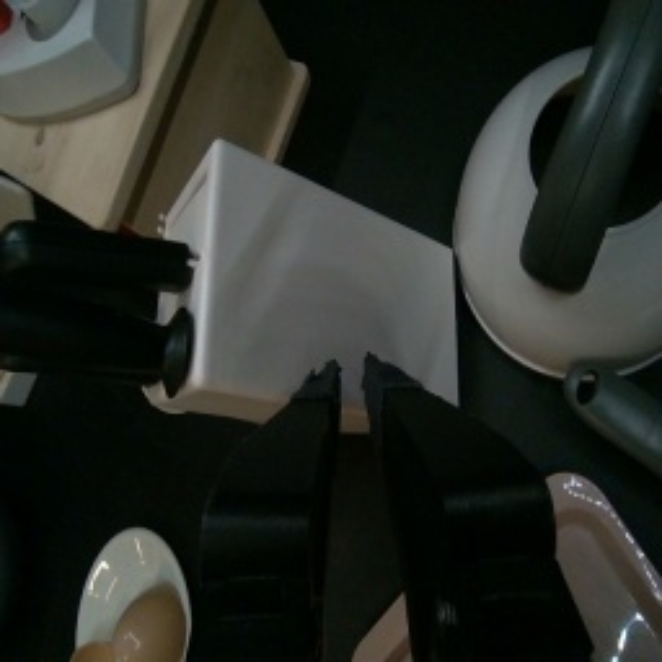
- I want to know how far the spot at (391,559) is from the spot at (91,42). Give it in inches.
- approx. 10.1 inches
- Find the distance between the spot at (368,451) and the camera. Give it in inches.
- approx. 9.3 inches
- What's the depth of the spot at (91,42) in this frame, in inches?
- approx. 8.0 inches
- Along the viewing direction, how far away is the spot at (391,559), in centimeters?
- approx. 22.0 centimeters
